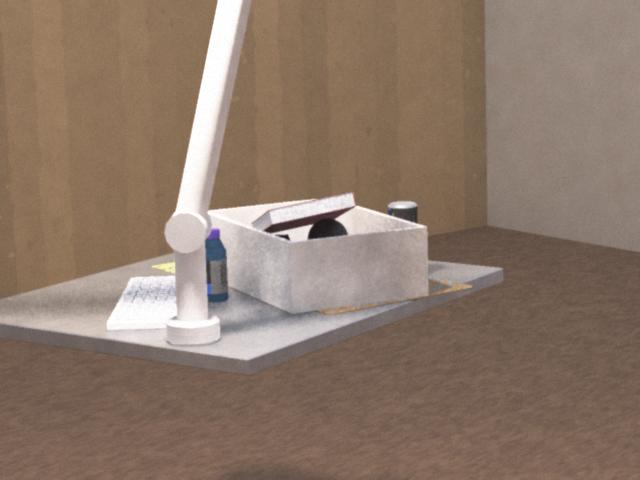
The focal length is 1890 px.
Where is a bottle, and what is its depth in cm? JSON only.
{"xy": [216, 268], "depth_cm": 326.0}
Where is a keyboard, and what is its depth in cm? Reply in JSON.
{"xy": [145, 304], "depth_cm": 319.1}
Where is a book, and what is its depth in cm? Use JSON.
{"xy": [304, 213], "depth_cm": 326.2}
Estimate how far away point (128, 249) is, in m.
6.799
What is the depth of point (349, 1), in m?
7.275
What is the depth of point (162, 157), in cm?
683.8
